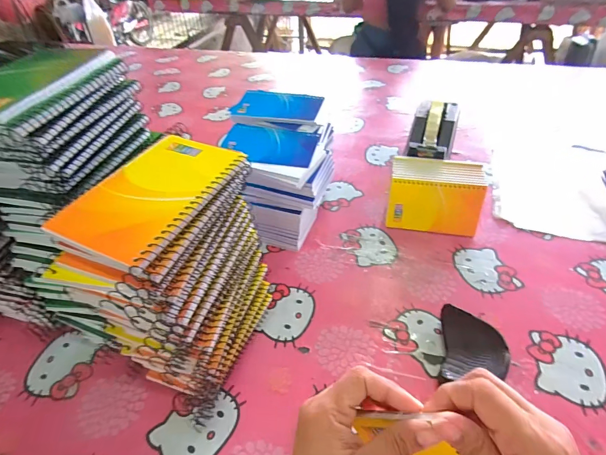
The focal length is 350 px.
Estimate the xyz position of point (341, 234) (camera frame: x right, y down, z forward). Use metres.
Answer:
(0.060, 0.010, 0.540)

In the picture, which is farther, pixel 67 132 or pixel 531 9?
pixel 531 9

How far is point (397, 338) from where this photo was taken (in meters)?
0.41

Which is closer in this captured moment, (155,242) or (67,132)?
(155,242)

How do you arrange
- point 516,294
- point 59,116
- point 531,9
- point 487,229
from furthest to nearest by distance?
point 531,9, point 487,229, point 516,294, point 59,116

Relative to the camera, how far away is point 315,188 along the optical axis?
0.45 meters

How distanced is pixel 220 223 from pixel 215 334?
0.10 m

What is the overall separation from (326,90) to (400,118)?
0.25m

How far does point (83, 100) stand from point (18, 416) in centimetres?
33.2

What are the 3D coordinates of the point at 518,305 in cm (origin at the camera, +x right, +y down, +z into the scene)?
(26.9, 9.7, 43.8)

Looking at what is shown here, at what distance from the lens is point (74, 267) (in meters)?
0.25

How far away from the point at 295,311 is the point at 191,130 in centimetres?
54.3

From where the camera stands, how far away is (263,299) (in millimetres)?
426

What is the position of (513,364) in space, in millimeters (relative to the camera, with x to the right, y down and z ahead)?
(230, 150, 384)

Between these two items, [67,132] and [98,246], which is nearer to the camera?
[98,246]

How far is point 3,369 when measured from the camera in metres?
0.41

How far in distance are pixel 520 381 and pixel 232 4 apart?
2.23 metres

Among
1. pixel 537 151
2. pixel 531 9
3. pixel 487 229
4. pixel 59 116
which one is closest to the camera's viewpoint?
pixel 59 116

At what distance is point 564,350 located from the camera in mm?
394

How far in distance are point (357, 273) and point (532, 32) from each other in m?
1.95

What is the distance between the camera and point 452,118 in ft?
2.02

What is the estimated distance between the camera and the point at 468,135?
75.3cm

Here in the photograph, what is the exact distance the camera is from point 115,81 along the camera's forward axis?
0.32 meters
